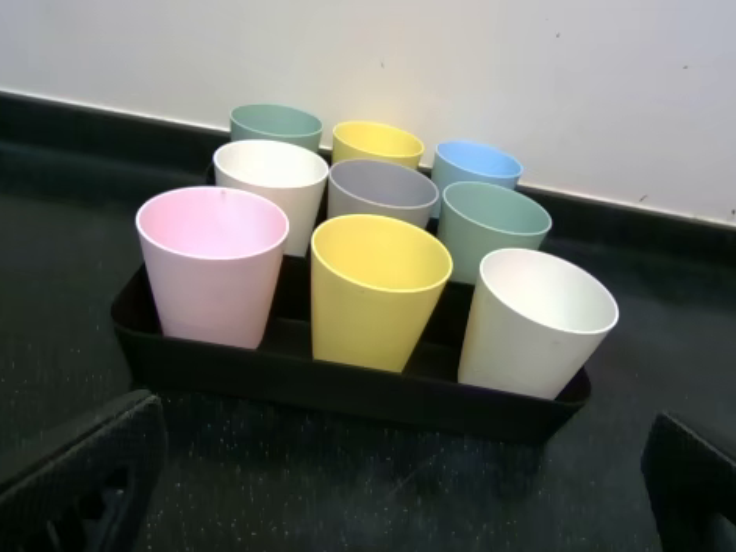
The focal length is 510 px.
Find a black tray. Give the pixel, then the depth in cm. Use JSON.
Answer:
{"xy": [342, 383], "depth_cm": 27.2}

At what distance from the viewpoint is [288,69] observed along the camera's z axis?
0.46 meters

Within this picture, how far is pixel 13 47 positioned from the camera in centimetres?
44.5

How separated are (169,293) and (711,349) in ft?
1.40

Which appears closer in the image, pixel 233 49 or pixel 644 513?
pixel 644 513

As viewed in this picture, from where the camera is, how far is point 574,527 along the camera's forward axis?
0.25m

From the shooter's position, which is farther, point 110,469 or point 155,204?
point 155,204

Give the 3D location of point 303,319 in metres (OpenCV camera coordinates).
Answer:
(-0.043, 0.030, 0.348)

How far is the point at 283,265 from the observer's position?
1.079 feet

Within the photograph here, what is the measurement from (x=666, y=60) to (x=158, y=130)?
1.551ft

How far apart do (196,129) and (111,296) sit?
204mm

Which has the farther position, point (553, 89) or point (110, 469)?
point (553, 89)

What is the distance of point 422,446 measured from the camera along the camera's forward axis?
28.0 cm

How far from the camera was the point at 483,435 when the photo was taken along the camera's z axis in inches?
11.51

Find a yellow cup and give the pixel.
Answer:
(377, 286)

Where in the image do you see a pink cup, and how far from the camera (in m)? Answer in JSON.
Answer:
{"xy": [211, 263], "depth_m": 0.240}

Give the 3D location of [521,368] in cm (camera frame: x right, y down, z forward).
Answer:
(7.9, 4.8, 25.9)

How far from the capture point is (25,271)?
339 millimetres

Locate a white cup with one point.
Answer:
(536, 321)

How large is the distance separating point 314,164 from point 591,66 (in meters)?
0.29

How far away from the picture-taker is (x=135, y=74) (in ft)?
1.50
